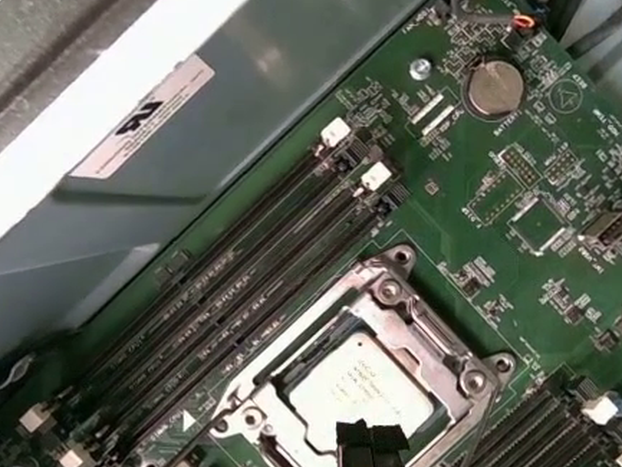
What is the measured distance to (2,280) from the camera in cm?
12.6

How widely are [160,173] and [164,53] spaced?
77 millimetres

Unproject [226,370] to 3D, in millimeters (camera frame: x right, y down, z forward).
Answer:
(-32, 51, 216)

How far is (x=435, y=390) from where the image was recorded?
20.5 centimetres

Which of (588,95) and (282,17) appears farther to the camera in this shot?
(588,95)

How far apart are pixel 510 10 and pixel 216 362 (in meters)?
0.170

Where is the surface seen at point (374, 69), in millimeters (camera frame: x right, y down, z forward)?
(23, -60, 208)

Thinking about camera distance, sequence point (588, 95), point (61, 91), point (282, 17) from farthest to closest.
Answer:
point (588, 95), point (282, 17), point (61, 91)

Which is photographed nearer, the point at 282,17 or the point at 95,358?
the point at 282,17

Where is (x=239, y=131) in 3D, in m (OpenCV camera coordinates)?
(-0.021, -0.030, 0.166)

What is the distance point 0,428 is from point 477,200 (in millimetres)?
202

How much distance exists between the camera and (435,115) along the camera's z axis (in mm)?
208

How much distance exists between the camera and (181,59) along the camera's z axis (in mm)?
64

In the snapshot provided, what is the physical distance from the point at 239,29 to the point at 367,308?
12.7 centimetres

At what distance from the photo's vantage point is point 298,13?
0.387ft

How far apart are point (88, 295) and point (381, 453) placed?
12.9 centimetres

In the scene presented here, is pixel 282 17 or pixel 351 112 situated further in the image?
pixel 351 112

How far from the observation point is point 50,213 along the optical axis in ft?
0.350

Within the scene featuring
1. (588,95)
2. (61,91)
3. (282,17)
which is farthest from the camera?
(588,95)

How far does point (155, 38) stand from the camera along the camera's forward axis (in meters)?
0.064

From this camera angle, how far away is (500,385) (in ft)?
0.691

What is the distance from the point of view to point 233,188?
0.213 metres

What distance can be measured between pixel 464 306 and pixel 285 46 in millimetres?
124
